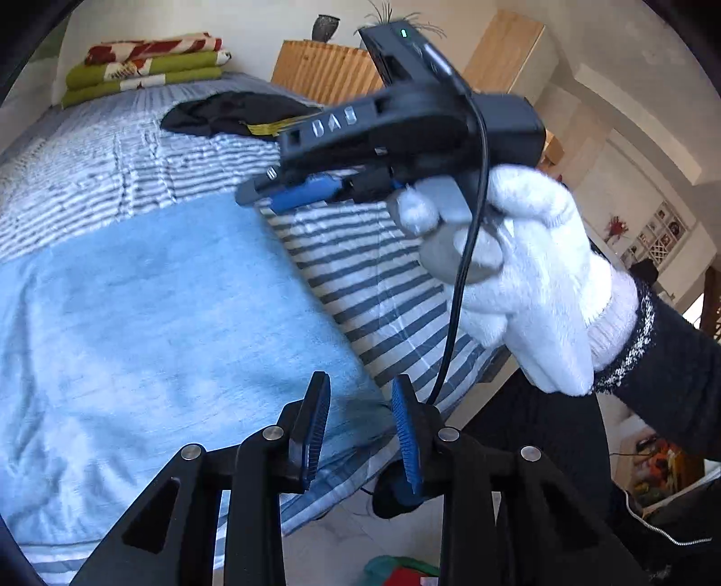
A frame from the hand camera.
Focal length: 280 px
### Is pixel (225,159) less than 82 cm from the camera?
yep

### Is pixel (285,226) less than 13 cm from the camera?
nope

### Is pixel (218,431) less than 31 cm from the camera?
yep

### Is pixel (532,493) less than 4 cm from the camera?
nope

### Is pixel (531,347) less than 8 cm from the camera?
nope

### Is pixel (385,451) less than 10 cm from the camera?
nope

